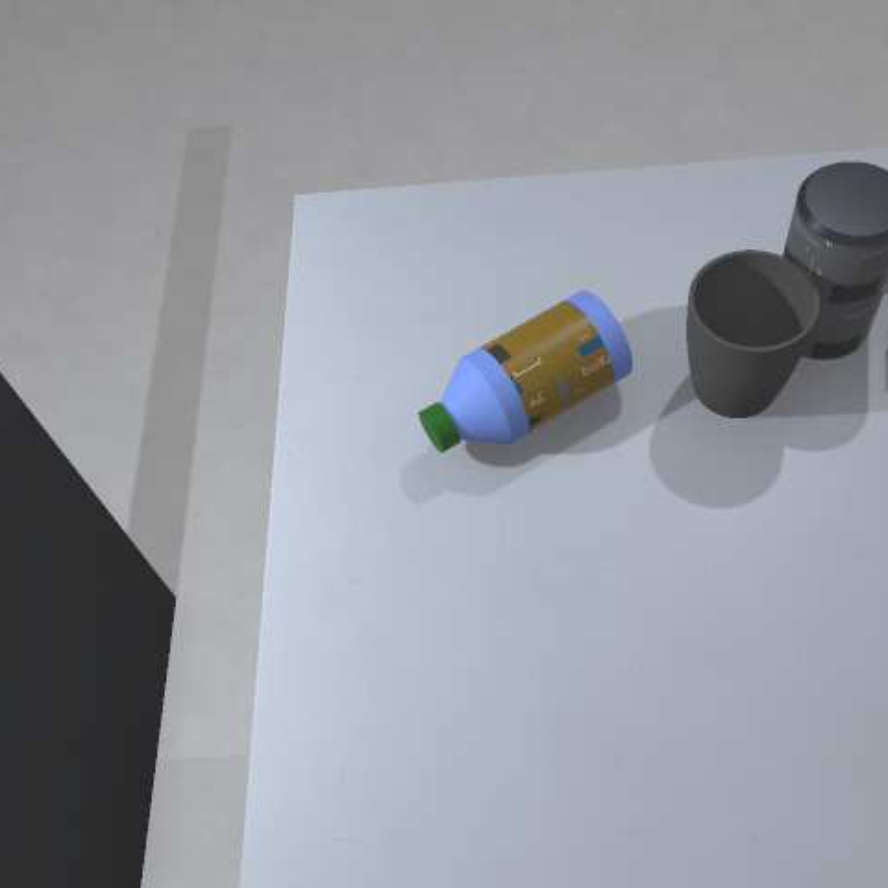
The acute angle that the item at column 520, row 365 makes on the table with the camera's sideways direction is 31 degrees.
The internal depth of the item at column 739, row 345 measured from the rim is 85 millimeters.
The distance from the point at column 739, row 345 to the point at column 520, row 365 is 161 millimeters.
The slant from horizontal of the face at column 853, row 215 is 0 degrees.
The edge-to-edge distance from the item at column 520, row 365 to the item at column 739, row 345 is 35 millimeters.
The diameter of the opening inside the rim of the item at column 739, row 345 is 70 millimeters.
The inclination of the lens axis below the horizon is 59 degrees.
